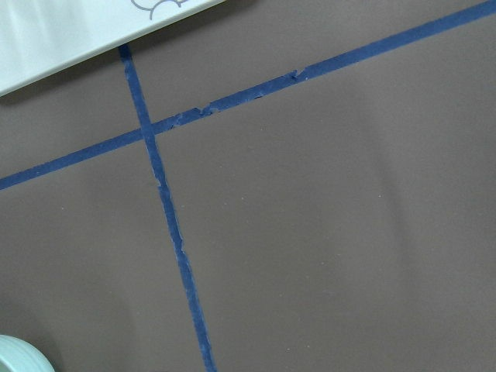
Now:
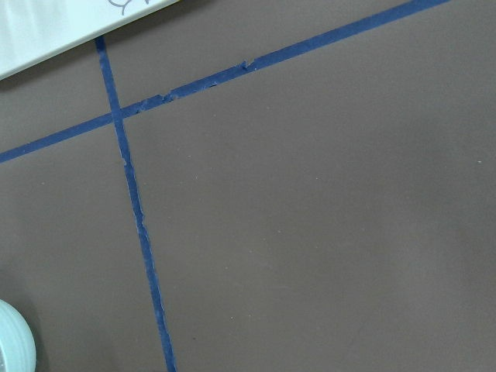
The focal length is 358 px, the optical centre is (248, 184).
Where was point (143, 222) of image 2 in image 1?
[183, 249]
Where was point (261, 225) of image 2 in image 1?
[319, 249]
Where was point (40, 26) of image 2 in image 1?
[52, 32]
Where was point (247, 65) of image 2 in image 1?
[297, 74]
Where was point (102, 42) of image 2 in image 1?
[127, 50]
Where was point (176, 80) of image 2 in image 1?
[215, 91]
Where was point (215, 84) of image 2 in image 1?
[261, 95]
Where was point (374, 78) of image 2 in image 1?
[440, 88]
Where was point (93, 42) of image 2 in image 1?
[116, 50]
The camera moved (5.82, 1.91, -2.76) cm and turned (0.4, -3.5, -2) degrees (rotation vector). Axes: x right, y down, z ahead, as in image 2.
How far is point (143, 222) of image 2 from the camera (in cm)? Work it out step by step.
Match in image 1: (183, 249)
Lens distortion: small
Corrected for the turn = (183, 249) rotated by (-0.4, 3.5, 2) degrees = (203, 249)
Parallax in x = 203 − 143 = 60 px
Pixels from centre = 203 − 248 = -45 px
Depth = (focal length × move right − pixels from centre × move ahead) ÷ parallax = (358 × 5.82 − (-45) × (-2.76)) ÷ 60 = (2083.56 − 124.2) ÷ 60 = 1959.36 ÷ 60 = 32.7 cm
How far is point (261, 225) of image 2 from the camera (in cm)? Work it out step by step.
Match in image 1: (319, 249)
Lens distortion: small
Corrected for the turn = (319, 249) rotated by (-0.4, 3.5, 2) degrees = (340, 255)
Parallax in x = 340 − 261 = 79 px
Pixels from centre = 340 − 248 = 92 px
Depth = (focal length × move right − pixels from centre × move ahead) ÷ parallax = (358 × 5.82 − 92 × (-2.76)) ÷ 79 = (2083.56 − (-253.92)) ÷ 79 = 2337.48 ÷ 79 = 29.6 cm
